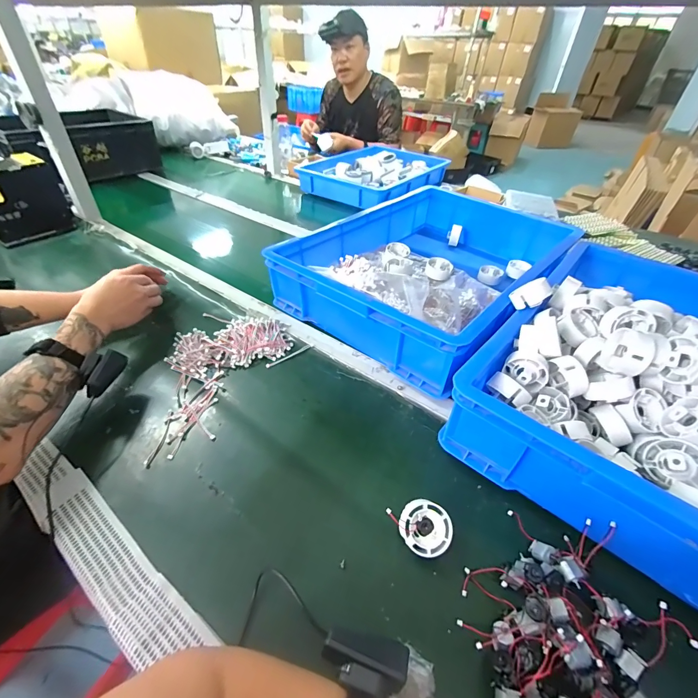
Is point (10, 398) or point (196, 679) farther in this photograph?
point (10, 398)

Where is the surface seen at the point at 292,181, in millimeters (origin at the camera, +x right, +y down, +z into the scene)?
(-239, -707, 1456)

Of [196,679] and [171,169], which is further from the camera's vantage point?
[171,169]

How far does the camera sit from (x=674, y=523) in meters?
0.30

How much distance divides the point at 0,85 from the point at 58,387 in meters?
2.09

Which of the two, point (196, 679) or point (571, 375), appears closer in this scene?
point (196, 679)

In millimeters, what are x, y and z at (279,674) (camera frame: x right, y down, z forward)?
(-54, 252, 266)

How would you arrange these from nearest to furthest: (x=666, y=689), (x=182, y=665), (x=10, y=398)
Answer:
(x=182, y=665) → (x=666, y=689) → (x=10, y=398)

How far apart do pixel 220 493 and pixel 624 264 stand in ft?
2.79

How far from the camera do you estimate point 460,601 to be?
35.4 cm

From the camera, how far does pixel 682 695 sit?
1.043 ft

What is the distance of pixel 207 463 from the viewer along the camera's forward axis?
1.515 feet

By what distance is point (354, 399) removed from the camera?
53.8cm

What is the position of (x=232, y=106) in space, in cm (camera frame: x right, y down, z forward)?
(-73.4, -152.4, 216.1)

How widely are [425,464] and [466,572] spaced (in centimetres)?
12.7

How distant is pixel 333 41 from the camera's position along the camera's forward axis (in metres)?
1.51

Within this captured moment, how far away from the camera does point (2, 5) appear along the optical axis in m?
0.70

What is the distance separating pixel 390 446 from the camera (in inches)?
18.85

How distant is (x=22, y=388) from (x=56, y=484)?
125 millimetres

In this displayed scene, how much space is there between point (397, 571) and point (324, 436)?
0.19m

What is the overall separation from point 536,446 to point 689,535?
127 mm

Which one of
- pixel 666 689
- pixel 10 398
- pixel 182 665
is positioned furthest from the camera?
pixel 10 398

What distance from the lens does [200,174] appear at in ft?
5.43
